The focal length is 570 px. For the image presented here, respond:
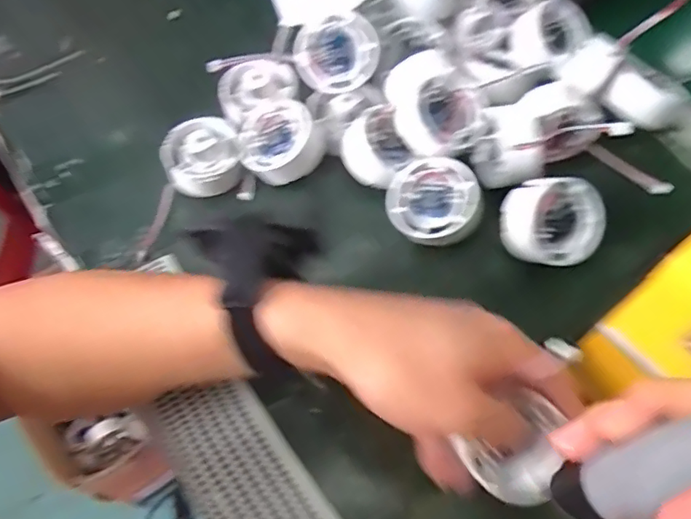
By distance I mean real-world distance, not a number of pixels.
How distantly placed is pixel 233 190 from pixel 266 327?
0.17 m

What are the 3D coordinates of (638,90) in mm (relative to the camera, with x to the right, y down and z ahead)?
(204, -118, 406)

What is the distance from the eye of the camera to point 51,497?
100.6 cm

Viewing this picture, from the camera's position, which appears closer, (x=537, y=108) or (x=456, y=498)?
(x=456, y=498)

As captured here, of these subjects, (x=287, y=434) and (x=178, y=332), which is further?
(x=287, y=434)

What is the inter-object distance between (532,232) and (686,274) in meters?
0.10

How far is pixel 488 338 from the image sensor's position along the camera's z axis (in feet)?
0.88

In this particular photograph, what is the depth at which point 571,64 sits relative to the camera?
394mm

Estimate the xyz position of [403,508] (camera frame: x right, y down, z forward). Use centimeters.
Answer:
(3.2, 13.7, 31.7)

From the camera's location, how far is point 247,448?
12.96 inches

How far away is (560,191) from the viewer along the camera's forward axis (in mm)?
359

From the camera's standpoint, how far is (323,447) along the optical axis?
0.33 m

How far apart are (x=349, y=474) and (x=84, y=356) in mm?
159

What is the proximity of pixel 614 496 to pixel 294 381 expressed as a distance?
0.592 feet

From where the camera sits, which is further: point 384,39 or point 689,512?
point 384,39

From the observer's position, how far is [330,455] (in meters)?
0.33

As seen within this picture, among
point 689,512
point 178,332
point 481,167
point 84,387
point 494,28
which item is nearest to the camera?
point 689,512

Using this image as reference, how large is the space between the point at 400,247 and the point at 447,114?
0.10m

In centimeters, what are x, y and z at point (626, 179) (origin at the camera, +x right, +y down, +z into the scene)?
(20.2, -5.7, 41.8)

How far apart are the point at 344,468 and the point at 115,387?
135 millimetres

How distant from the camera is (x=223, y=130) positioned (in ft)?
1.39

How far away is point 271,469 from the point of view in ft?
1.07

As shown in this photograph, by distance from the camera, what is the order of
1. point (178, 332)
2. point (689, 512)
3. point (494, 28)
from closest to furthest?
1. point (689, 512)
2. point (178, 332)
3. point (494, 28)
